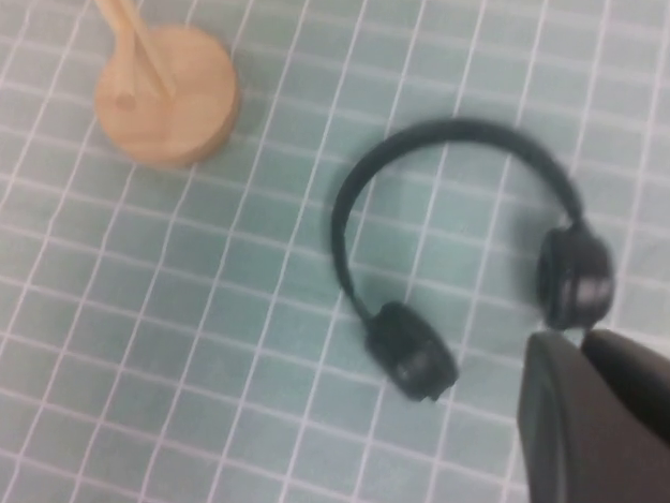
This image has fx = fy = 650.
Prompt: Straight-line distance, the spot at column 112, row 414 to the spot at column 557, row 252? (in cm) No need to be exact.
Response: About 34 cm.

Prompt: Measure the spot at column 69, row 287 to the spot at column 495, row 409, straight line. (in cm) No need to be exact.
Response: About 34 cm.

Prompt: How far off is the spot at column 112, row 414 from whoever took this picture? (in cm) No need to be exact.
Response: About 48 cm.

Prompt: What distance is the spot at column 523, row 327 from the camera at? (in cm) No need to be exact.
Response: About 48 cm.

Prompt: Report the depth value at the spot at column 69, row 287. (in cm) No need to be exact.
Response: About 51 cm.

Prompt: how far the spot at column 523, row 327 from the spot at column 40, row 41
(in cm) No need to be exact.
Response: About 49 cm.

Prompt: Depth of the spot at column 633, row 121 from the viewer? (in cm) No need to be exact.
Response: About 52 cm.

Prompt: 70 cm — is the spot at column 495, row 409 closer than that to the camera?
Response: Yes.

